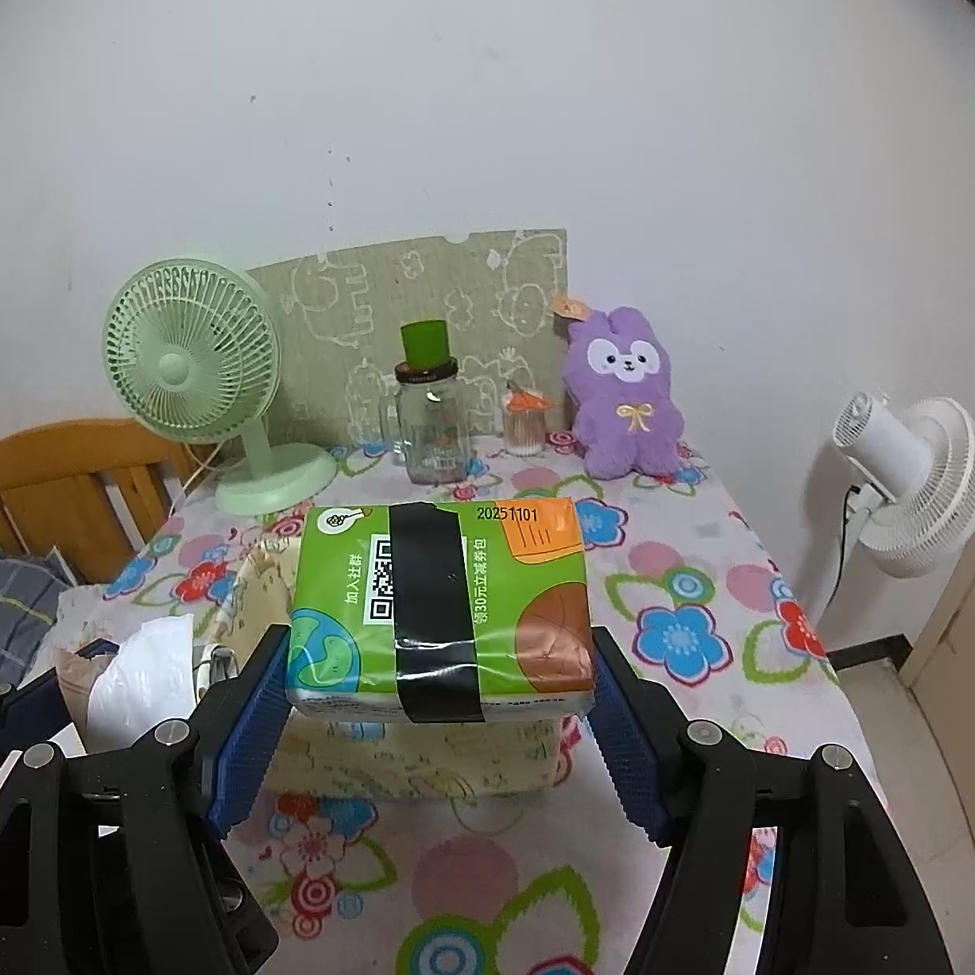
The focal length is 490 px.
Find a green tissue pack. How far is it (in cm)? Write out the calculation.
Position in the image: (439, 601)
Endpoints: (290, 616), (587, 607)
Span in pixels = √((587 − 290)² + (616 − 607)²) = 297 px
True span ≈ 6.8 cm
Depth = focal length × true span ÷ span in pixels = 490 × 6.8 ÷ 297 = 11.2 cm
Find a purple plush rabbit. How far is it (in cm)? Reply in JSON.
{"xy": [629, 406], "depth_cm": 51.4}
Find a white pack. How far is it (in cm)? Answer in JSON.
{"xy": [141, 680], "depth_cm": 11.3}
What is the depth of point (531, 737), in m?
0.211
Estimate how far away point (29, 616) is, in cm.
68.8
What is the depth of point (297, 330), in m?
0.631
